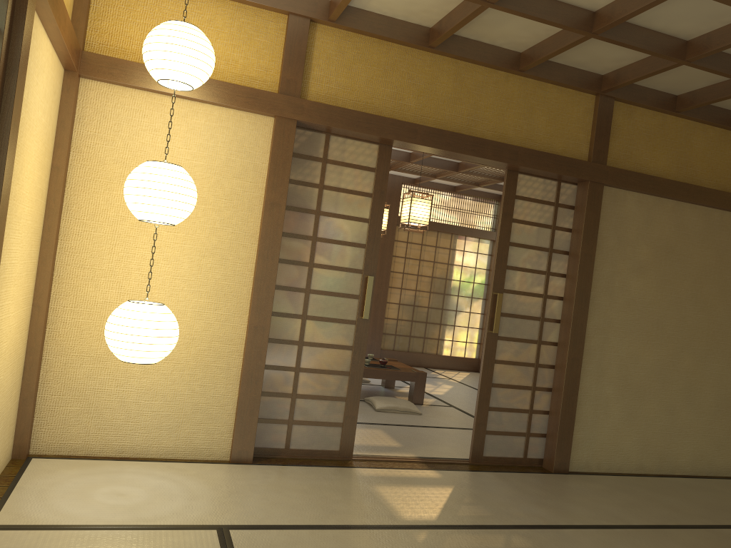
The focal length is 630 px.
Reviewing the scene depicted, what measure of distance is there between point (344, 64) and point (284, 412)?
2382mm

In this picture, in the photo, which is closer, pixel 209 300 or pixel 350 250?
pixel 209 300

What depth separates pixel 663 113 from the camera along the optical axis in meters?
5.08

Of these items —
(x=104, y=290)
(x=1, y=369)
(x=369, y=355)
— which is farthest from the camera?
(x=369, y=355)

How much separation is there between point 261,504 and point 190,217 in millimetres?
1767

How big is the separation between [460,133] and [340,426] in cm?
224

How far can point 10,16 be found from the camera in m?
2.32

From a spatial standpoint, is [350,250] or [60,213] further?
[350,250]

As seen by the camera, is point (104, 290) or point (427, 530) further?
point (104, 290)

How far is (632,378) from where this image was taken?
5054mm

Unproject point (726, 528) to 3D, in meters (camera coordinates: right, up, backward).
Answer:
(2.25, -1.59, -3.95)

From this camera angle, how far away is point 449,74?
176 inches

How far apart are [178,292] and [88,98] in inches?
49.7

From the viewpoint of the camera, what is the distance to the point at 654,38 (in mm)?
3962

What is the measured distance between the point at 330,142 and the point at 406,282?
600 centimetres

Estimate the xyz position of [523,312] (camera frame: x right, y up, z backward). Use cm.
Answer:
(122, -30, -487)

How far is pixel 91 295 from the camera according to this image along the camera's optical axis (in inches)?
149

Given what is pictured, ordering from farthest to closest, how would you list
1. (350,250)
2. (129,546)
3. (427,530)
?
(350,250) > (427,530) > (129,546)

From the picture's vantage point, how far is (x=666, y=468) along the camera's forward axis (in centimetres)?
519

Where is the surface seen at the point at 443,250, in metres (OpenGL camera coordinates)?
(1.28, 0.38, -10.38)

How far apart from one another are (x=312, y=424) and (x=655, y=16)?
3372mm

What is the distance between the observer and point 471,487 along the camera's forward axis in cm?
412

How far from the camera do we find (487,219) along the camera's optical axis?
10619mm
